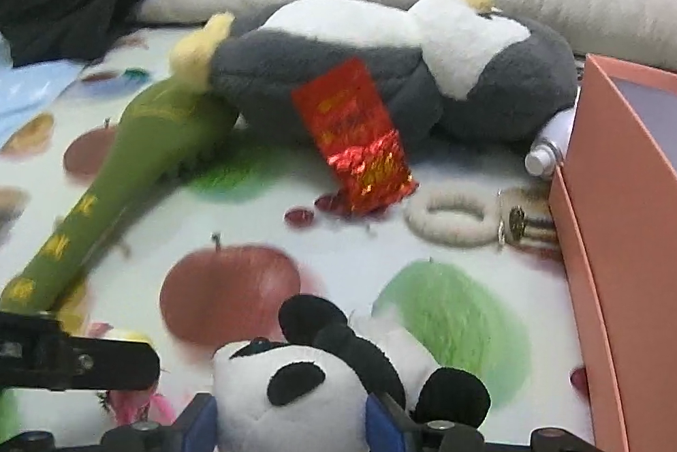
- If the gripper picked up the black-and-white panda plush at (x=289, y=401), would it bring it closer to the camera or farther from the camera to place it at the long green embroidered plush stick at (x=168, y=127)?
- Farther
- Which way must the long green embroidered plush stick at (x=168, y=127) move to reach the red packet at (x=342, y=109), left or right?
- Right
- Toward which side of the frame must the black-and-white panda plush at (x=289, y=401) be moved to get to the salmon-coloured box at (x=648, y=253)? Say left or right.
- Right
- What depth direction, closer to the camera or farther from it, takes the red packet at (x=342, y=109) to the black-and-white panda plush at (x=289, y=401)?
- Closer
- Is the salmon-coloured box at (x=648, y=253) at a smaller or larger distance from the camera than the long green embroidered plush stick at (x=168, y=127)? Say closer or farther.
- Closer
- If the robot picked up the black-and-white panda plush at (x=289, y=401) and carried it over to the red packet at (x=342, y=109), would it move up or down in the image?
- Up
